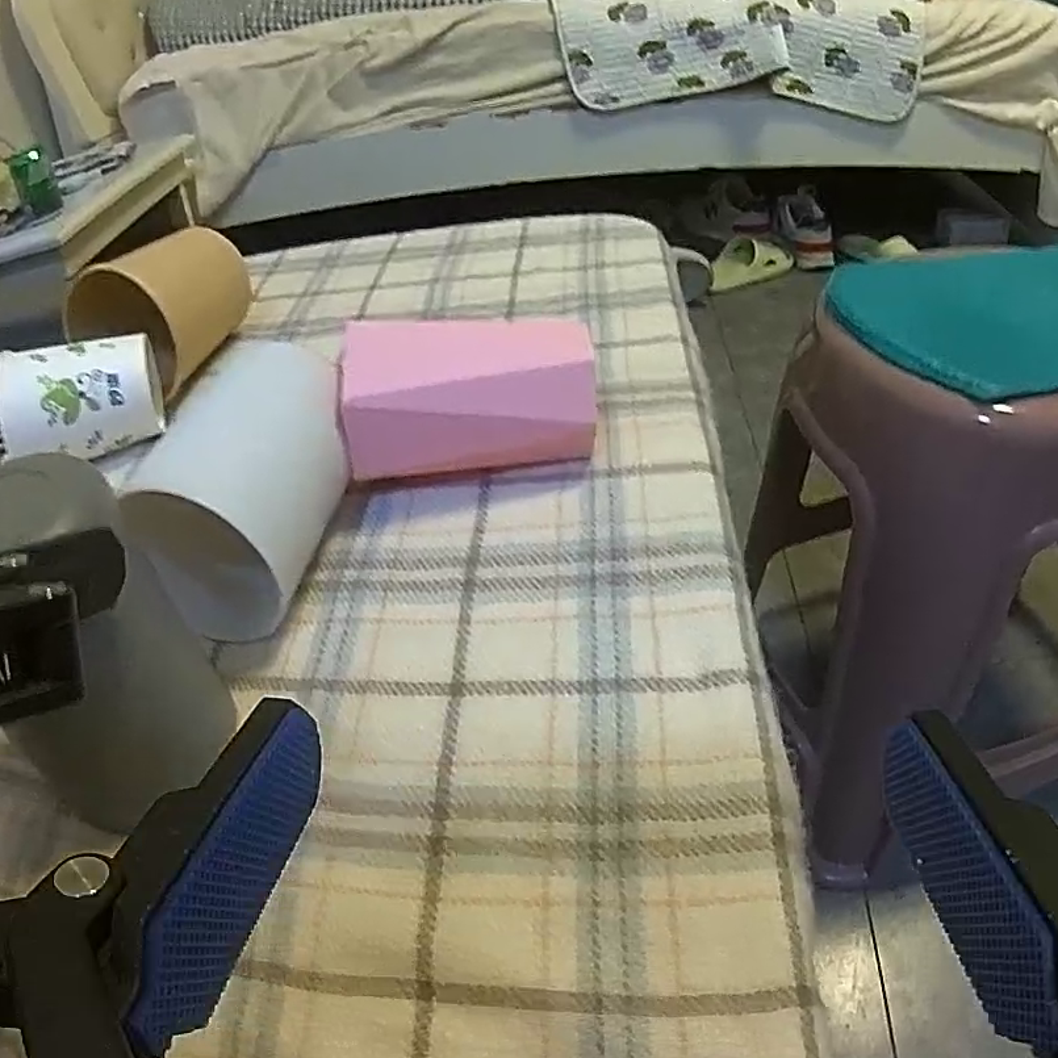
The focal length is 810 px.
<question>Would cropping away the right half of the photo leave the brown cup in it?</question>
<answer>yes</answer>
<question>Once the photo is flipped left to right, which side of the frame holds the brown cup, left or right?</question>
<answer>right</answer>
